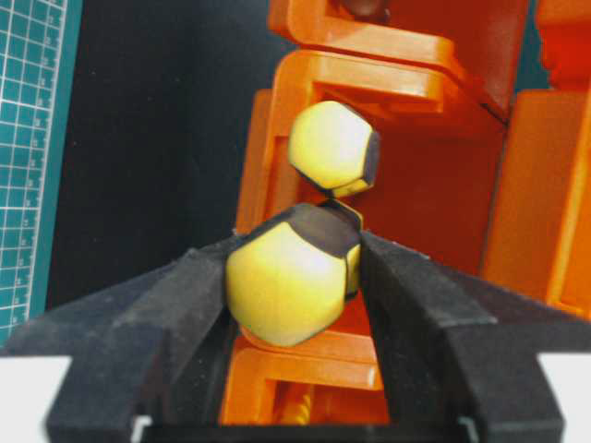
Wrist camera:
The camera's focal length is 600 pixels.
**Which is farther from the spot the photo was taken from, the point at (548, 230) or the point at (102, 57)?**
The point at (102, 57) is farther.

**How far apart are the point at (102, 57) and the point at (362, 150) in real space, point to point? Answer in inches.**
About 8 inches apart.

**Estimate the distance between the camera and the point at (550, 265). Answer in inches.**
Approximately 7 inches.

